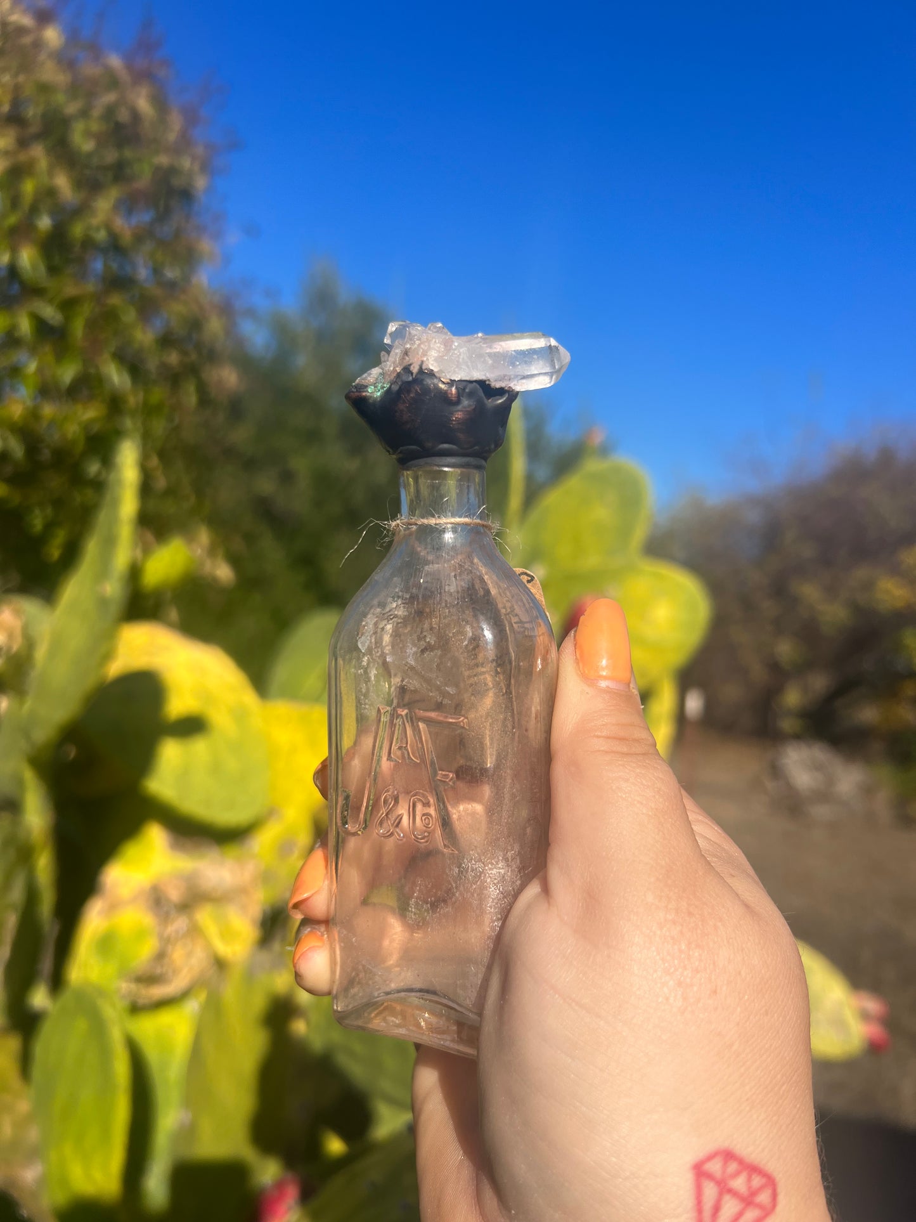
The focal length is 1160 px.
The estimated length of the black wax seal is 1.2 in.
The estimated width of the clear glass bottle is 1.8 in.
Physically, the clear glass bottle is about 5.8 in in length.
